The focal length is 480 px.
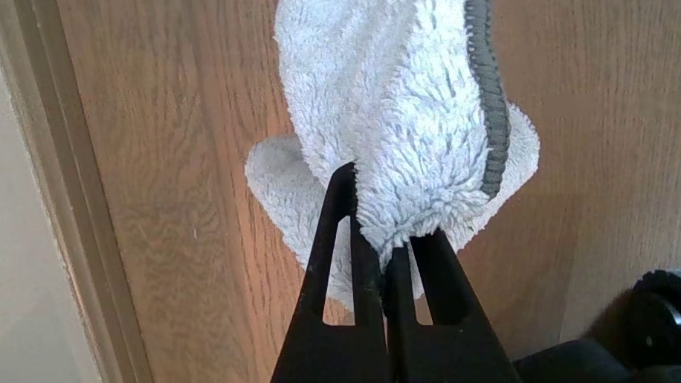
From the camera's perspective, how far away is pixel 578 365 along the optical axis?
47.7 cm

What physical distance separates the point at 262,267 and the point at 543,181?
12.11 inches

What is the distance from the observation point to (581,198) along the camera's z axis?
19.62 inches

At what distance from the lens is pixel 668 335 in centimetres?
45.5

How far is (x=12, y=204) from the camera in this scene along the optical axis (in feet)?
1.29

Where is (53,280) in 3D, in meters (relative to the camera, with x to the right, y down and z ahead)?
(-0.267, 0.083, 0.440)

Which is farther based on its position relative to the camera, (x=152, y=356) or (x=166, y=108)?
(x=152, y=356)

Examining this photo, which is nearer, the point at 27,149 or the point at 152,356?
the point at 27,149

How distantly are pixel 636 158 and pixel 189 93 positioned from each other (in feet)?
1.44

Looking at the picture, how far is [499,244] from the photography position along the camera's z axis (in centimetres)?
51.9

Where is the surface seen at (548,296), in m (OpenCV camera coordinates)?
(0.235, 0.119, 0.546)

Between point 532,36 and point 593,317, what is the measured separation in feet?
1.09

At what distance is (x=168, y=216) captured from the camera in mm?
499

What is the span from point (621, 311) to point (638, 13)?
12.78 inches

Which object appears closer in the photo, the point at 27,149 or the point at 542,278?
the point at 27,149

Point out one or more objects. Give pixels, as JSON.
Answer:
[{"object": "light cloth", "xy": [386, 75]}]

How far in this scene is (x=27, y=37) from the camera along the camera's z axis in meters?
0.39

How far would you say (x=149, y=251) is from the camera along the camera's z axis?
51.6 centimetres
